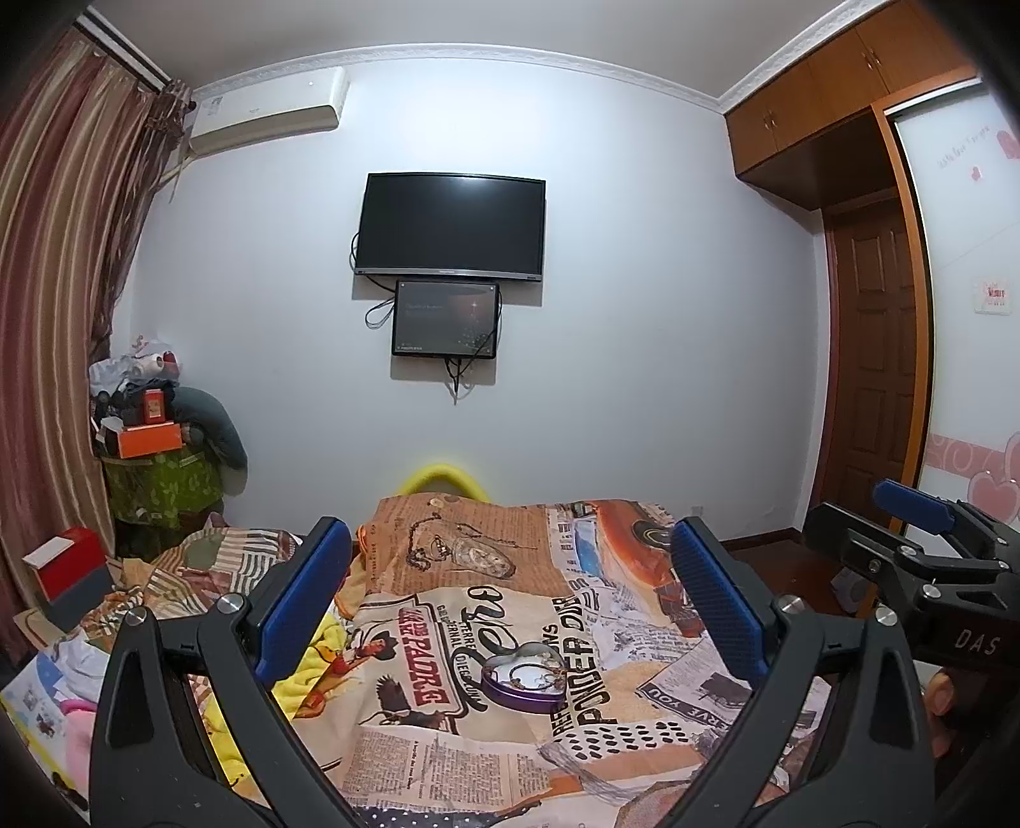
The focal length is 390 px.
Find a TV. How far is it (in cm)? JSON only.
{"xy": [450, 227], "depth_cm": 138.0}
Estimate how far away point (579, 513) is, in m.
0.969
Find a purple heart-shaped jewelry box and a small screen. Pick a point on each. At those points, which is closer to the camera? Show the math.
Purple heart-shaped jewelry box: pixel (524, 682), depth ≈ 36.7 cm
Small screen: pixel (445, 319), depth ≈ 142.2 cm
Compare the depths: 36.7 < 142.2
Answer: purple heart-shaped jewelry box
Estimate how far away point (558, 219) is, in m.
1.502
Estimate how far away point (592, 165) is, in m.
1.483
